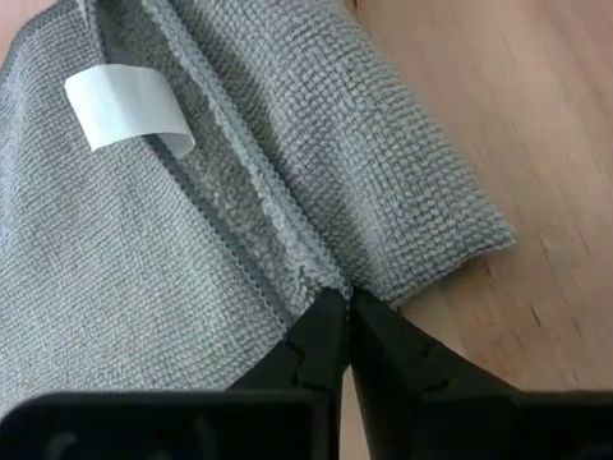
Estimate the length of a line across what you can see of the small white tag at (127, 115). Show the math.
Physical size ≈ 2.8 cm
Edge pixels: (86, 134), (174, 94)
Apparent size = √((174 - 86)² + (134 - 94)²) = 97 px
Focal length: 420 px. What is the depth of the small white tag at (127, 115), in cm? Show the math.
Distance from the camera = focal length × physical size / apparent size = 420 × 2.8 / 97 = 12.1 cm
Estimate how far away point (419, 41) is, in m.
0.102
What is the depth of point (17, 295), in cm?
14.2
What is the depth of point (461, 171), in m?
0.092
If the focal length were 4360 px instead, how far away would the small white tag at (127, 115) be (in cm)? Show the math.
Distance from the camera = focal length × physical size / apparent size = 4360 × 2.8 / 97 = 125.9 cm
